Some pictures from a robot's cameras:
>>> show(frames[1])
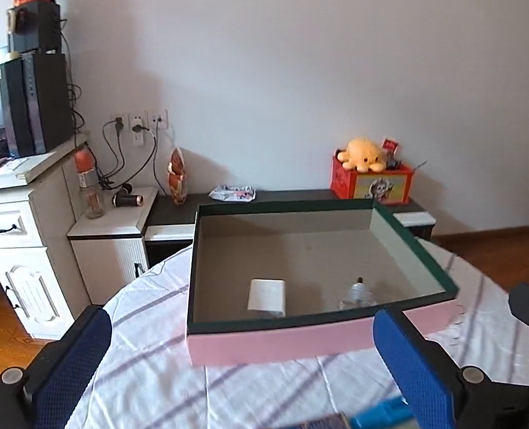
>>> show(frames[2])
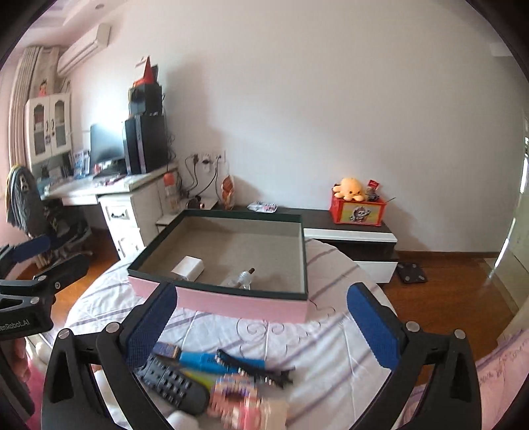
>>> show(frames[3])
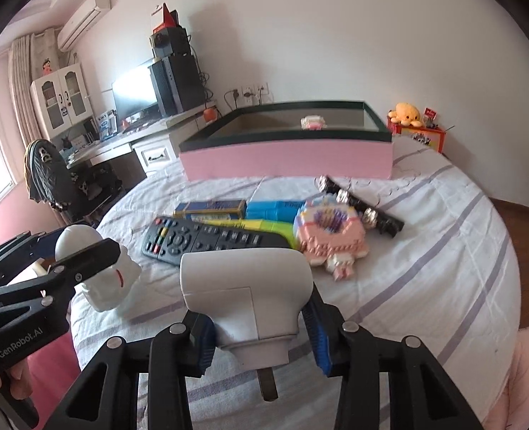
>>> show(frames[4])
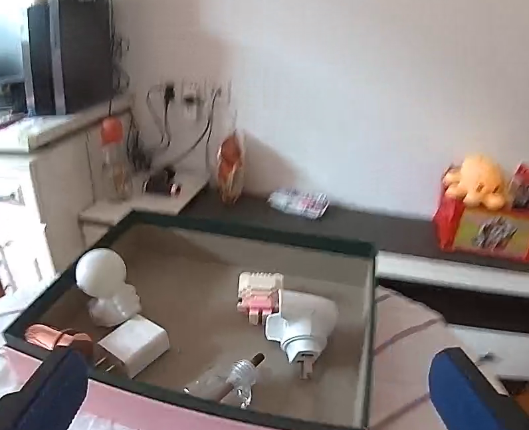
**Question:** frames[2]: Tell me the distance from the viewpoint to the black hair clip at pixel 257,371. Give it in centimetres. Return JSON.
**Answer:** {"answer_cm": 18.3}

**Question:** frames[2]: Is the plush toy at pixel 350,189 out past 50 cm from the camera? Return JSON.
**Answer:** {"answer": true}

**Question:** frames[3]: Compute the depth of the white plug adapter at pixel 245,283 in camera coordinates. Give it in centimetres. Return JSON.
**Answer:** {"answer_cm": 8.2}

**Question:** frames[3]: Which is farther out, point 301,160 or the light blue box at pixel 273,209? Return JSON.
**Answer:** {"answer": "point 301,160"}

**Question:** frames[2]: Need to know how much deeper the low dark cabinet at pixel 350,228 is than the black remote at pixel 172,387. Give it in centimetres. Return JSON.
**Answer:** {"answer_cm": 100.7}

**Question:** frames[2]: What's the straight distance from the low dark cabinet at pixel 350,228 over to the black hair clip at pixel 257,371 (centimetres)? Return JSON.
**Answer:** {"answer_cm": 112.4}

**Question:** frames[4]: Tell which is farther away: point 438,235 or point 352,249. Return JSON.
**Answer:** {"answer": "point 438,235"}

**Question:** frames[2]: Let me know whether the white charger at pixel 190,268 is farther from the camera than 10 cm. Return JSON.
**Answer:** {"answer": true}

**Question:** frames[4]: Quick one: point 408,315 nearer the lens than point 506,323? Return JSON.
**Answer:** {"answer": true}

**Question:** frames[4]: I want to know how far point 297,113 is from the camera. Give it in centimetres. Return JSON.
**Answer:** {"answer_cm": 130.9}

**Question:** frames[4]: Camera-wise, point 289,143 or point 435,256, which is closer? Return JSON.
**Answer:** {"answer": "point 435,256"}

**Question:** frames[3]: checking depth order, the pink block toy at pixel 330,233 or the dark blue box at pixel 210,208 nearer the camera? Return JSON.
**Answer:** {"answer": "pink block toy"}

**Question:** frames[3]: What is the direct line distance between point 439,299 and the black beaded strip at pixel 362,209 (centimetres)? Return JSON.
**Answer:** {"answer_cm": 9.6}

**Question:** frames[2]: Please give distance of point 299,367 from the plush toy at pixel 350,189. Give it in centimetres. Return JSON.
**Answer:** {"answer_cm": 110.2}

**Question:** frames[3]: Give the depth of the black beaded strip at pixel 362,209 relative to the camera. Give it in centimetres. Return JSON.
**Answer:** {"answer_cm": 17.0}

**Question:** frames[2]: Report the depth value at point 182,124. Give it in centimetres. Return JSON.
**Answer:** {"answer_cm": 123.8}

